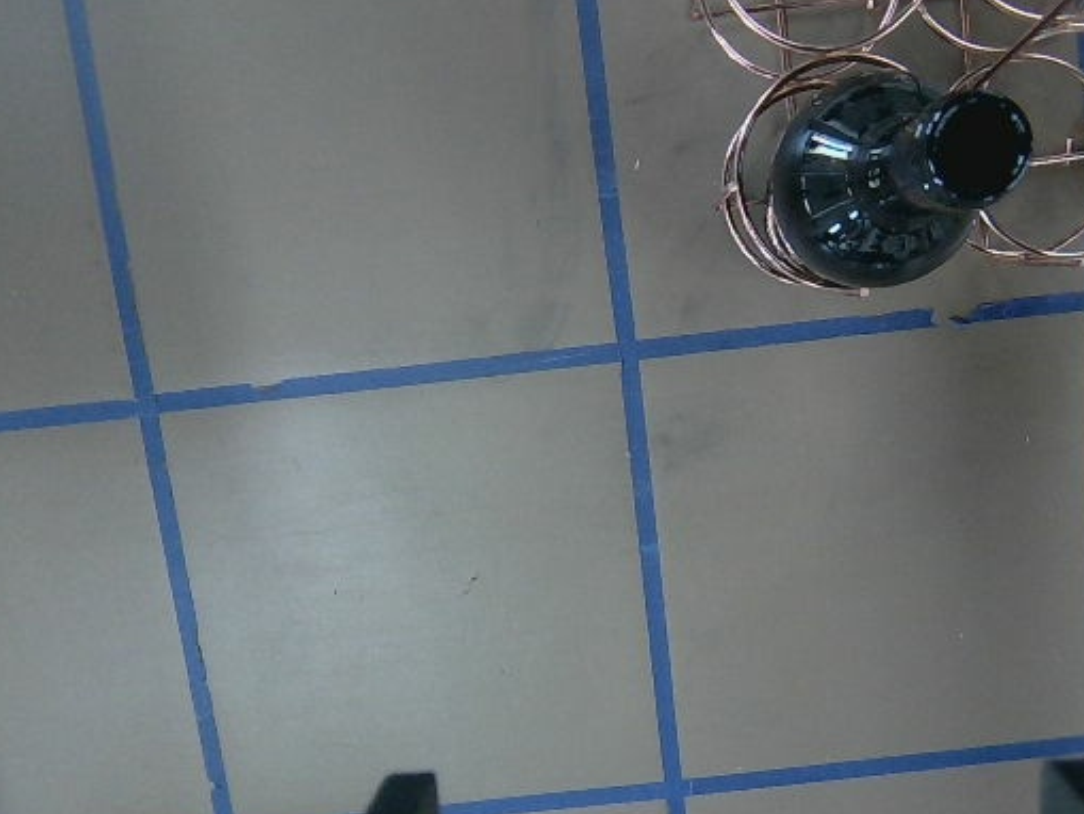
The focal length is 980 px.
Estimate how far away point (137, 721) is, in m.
0.524
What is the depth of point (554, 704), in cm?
52.5
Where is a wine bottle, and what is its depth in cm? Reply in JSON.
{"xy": [884, 169], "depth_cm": 28.0}
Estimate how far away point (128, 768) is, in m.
0.528
